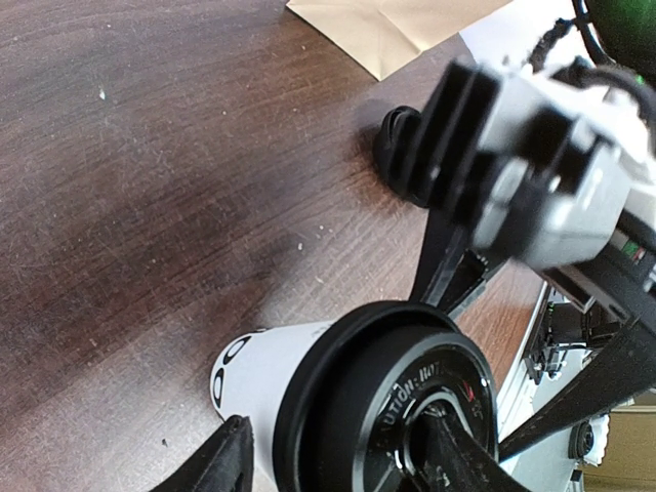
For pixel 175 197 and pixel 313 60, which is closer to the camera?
pixel 175 197

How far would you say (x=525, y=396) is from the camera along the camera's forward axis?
15.43 inches

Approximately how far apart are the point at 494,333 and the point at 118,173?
0.377 m

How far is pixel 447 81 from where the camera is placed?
0.148 feet

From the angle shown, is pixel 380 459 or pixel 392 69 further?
pixel 392 69

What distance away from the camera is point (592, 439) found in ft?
1.764

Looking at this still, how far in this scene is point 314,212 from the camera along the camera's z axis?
0.225 m

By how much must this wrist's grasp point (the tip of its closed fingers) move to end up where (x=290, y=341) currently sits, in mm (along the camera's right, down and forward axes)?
(-18, -21, 31)

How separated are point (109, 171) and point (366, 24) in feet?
0.728

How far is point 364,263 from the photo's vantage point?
246 millimetres

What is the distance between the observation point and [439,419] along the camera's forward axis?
85mm

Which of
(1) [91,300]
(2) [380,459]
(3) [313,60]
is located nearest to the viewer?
(2) [380,459]

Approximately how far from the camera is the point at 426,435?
0.281 feet

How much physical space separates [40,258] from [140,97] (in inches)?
4.07

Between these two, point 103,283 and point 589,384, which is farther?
point 103,283

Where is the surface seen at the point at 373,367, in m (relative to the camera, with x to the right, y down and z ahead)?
(0.009, 0.028, 0.084)

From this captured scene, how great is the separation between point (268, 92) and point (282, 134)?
33 mm

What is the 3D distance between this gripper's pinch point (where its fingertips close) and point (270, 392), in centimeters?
2.8

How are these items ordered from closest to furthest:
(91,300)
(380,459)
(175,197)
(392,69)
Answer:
(380,459) < (91,300) < (175,197) < (392,69)

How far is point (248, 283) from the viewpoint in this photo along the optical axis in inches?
7.48

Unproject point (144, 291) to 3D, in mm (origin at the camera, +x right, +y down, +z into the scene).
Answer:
(-96, 18, 153)

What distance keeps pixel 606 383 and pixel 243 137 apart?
21.6 cm

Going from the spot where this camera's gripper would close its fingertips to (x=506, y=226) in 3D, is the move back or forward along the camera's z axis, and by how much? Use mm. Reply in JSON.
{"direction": "back", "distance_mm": 49}

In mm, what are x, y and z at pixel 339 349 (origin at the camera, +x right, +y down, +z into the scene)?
(1, 24, 88)

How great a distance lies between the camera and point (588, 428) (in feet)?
1.771

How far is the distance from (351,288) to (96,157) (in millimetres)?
178

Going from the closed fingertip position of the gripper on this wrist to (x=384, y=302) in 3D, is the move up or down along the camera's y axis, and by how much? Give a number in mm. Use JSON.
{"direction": "up", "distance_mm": 39}
